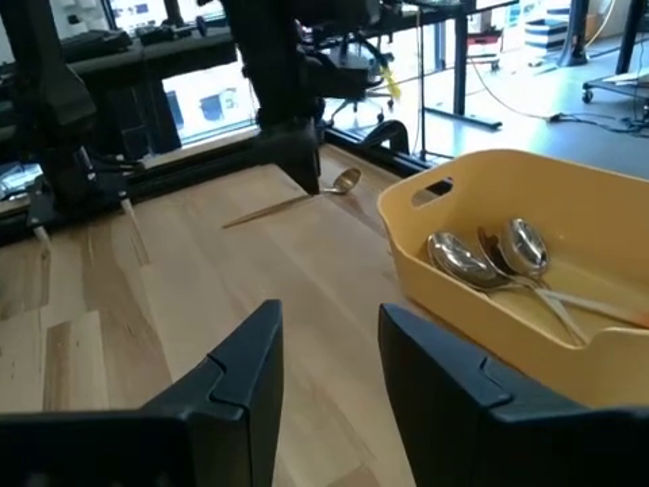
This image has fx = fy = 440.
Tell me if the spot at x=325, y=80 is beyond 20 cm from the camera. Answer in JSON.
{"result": true}
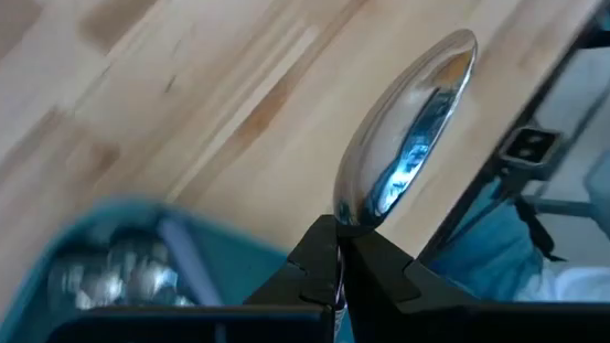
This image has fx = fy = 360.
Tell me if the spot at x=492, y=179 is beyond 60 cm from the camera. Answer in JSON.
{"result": false}
